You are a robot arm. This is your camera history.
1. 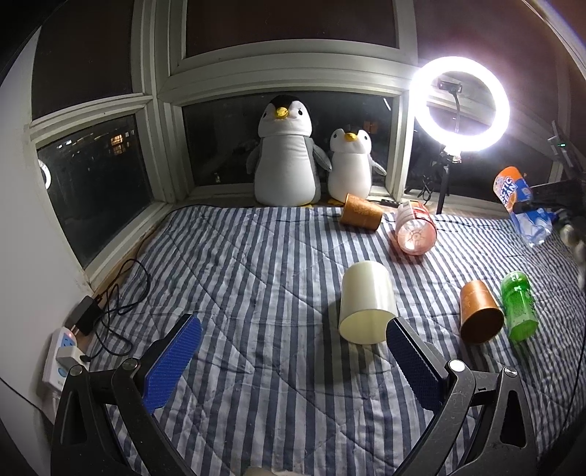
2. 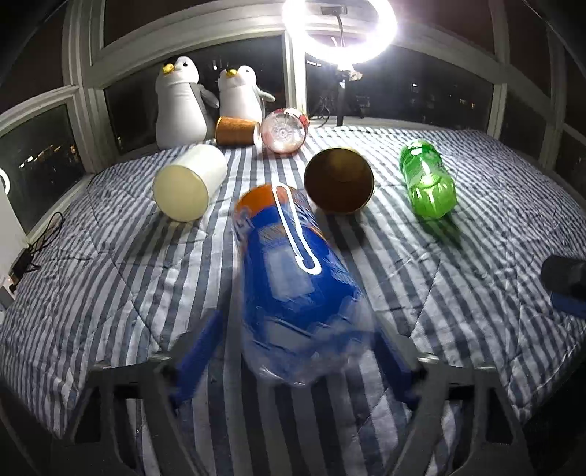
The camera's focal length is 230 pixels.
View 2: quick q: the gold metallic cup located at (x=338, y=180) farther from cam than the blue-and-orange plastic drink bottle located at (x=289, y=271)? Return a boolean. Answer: true
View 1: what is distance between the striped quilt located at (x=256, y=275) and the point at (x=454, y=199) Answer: The distance of the striped quilt located at (x=256, y=275) from the point at (x=454, y=199) is about 70.2 centimetres.
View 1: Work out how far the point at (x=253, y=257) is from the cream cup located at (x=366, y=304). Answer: The segment joining the point at (x=253, y=257) and the cream cup located at (x=366, y=304) has a length of 24.0 centimetres.
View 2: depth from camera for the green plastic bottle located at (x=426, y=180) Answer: The camera is separated from the green plastic bottle located at (x=426, y=180) by 20.3 centimetres.
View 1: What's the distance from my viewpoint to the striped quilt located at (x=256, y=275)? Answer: The z-distance from the camera to the striped quilt located at (x=256, y=275) is 37.8 centimetres.
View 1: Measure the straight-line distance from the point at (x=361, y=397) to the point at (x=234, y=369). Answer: The straight-line distance between the point at (x=361, y=397) and the point at (x=234, y=369) is 15.5 centimetres.
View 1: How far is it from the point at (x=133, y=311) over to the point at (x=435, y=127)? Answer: The point at (x=133, y=311) and the point at (x=435, y=127) are 76.0 centimetres apart.
